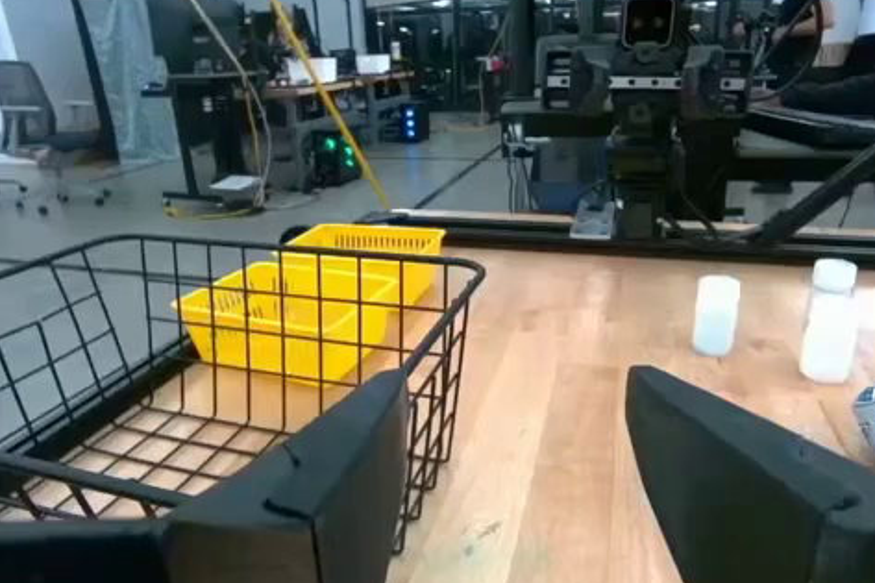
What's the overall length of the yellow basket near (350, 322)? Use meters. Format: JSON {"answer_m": 0.174}
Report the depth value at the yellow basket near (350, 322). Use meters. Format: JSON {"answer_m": 0.482}
